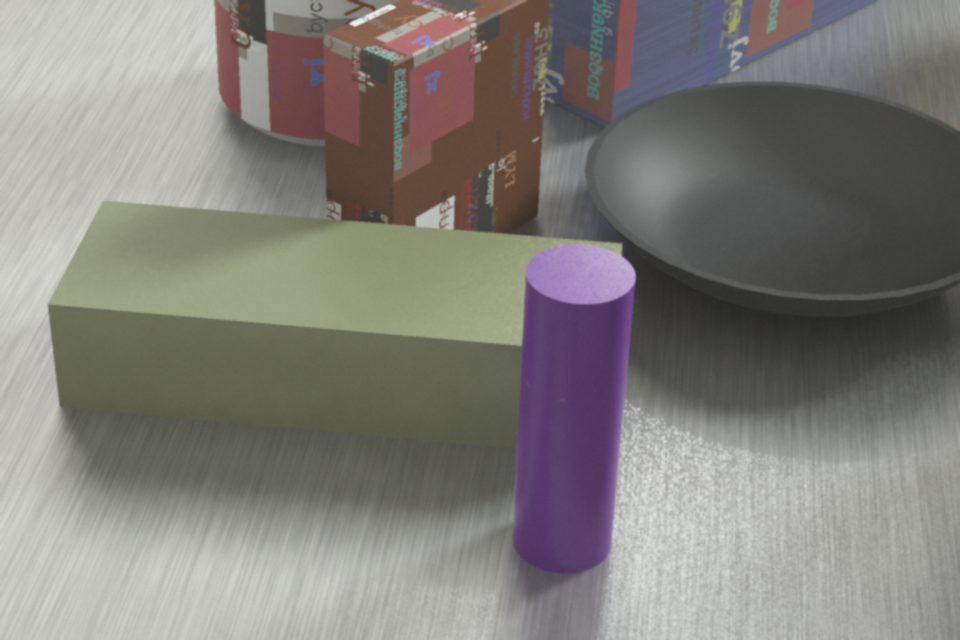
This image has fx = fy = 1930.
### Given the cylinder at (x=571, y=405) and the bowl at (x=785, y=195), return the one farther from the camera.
the bowl

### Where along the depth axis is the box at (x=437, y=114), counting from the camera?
roughly 58.8cm

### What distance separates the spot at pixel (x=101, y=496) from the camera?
roughly 52.8cm

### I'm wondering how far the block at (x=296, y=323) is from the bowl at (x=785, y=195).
roughly 20.7cm

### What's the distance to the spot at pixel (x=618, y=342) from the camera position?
roughly 47.1cm

